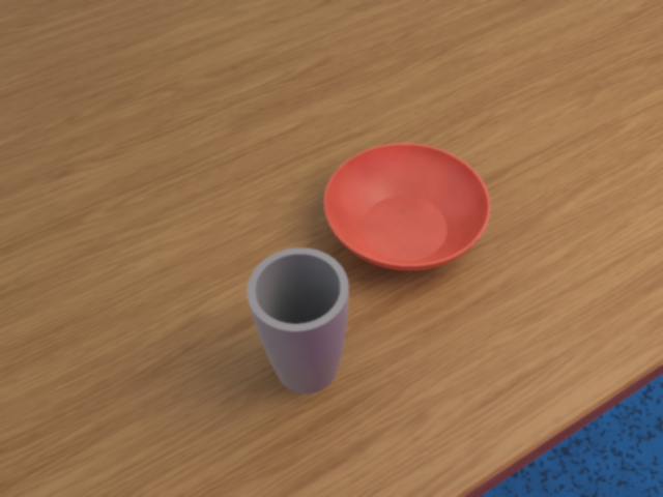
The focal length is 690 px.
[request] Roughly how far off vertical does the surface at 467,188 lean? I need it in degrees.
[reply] 36
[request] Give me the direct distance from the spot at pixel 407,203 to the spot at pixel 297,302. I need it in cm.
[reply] 15
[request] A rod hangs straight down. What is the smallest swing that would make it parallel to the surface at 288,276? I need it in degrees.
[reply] 3
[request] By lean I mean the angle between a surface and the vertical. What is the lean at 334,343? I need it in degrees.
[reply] 4
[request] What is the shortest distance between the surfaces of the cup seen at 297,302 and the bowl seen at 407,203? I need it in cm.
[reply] 5
